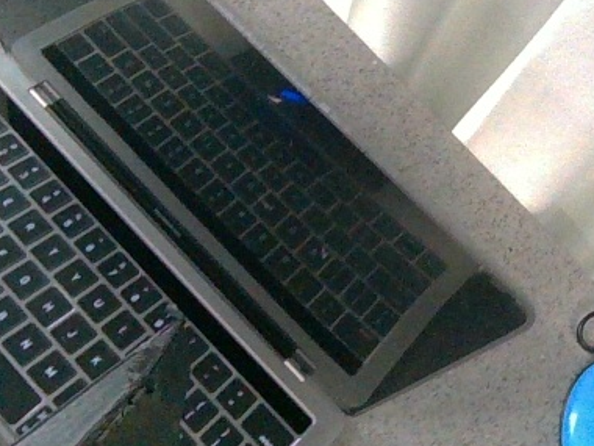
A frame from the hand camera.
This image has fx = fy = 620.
> Exercise: find the lateral displacement from the fingertips to the laptop seen at (103, 180). Use inches. Answer in JSON. Positive means right.
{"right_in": -6.7}
> Quick check: fingertips to the laptop seen at (103, 180), along the approach axis, how far (inches)? Answer in JSON.
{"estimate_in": 9.4}
